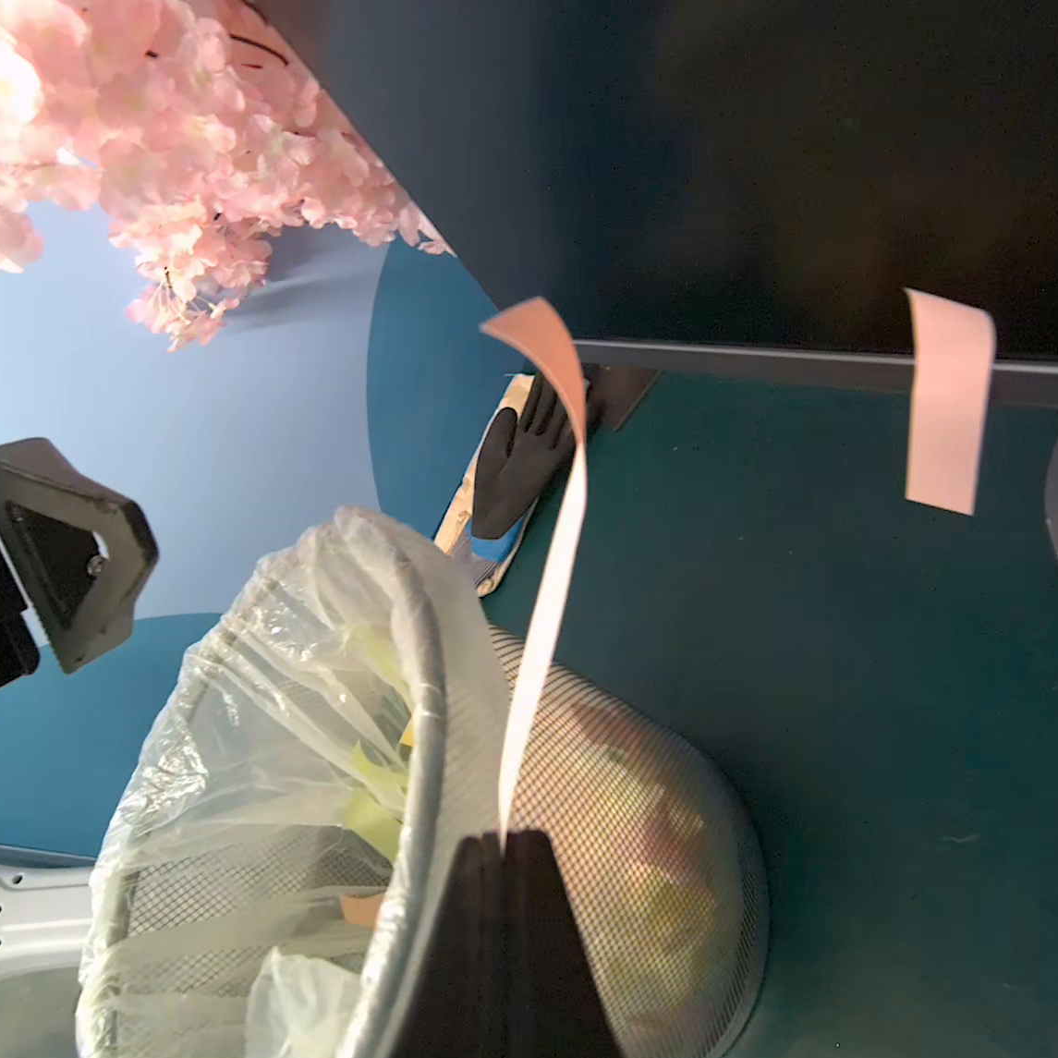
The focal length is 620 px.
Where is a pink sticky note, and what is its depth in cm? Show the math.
Position in the image: (954, 329)
Endpoints: (950, 300), (950, 510)
Span in the image = 510 - 300 = 210 px
Real span ≈ 6.4 cm
Depth = focal length · real span / span in the image = 620 · 6.4 / 210 = 18.9 cm
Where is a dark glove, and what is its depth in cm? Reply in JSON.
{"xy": [529, 444], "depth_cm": 64.6}
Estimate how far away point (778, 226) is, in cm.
19.5
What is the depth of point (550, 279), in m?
0.311
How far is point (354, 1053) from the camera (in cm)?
15.6
